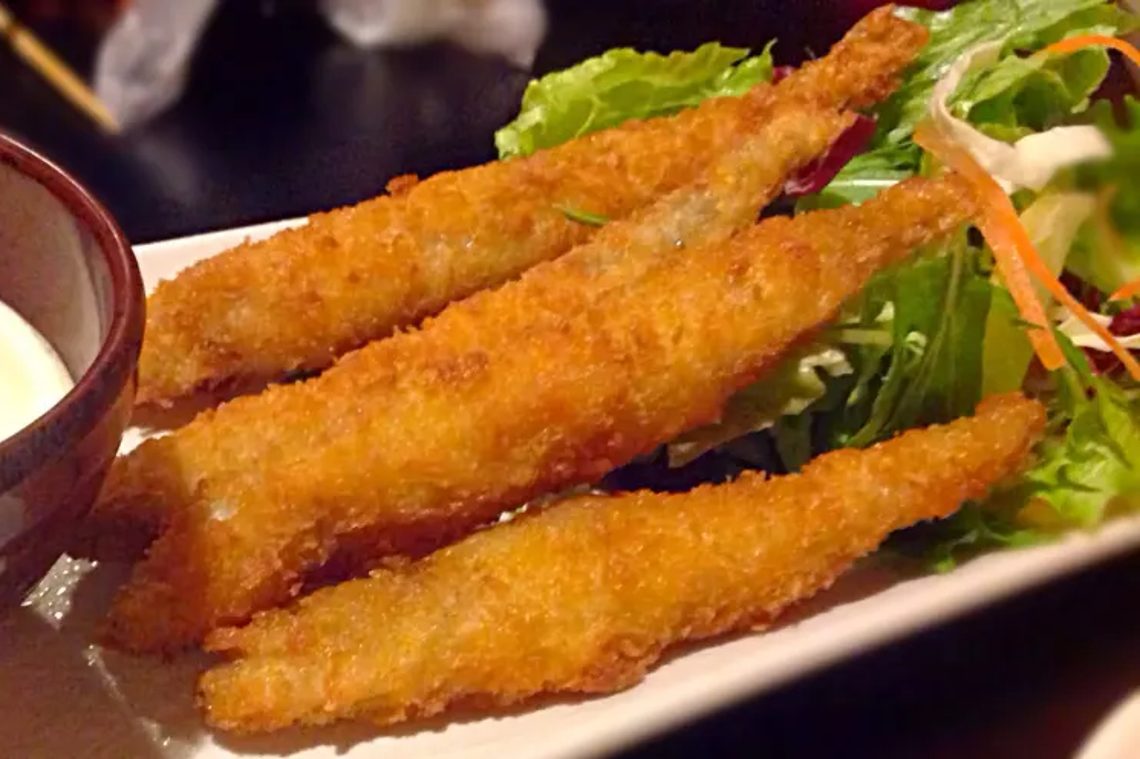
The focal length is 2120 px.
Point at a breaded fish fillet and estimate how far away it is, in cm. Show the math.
Pixel: (487, 409)
Endpoints: (107, 623), (970, 201)
Span in the image = √((970 − 107)² + (623 − 201)²) = 961 px
Physical span ≈ 12.5 cm
Distance from the camera = focal length × physical span ÷ span in the image = 2120 × 12.5 ÷ 961 = 27.6 cm
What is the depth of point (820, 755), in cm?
29.2
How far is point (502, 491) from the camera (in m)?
0.28
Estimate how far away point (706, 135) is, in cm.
31.7
